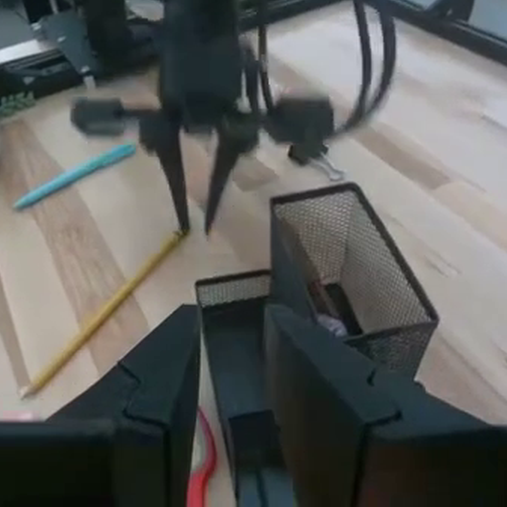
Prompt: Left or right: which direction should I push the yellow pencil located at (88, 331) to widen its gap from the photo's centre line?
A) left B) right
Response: A

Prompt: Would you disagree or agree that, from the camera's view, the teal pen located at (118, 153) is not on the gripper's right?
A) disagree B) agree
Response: B

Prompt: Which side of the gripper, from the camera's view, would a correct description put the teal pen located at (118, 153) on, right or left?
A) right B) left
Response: B

